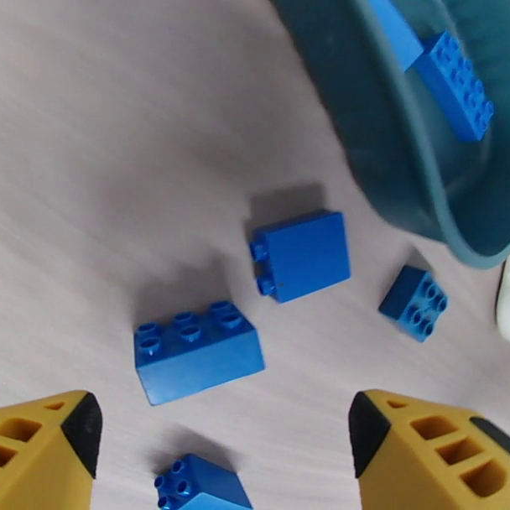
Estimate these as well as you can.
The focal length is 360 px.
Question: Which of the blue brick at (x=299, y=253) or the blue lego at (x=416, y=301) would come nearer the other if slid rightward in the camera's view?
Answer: the blue brick

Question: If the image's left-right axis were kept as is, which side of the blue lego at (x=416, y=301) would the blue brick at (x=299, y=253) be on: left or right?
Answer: left

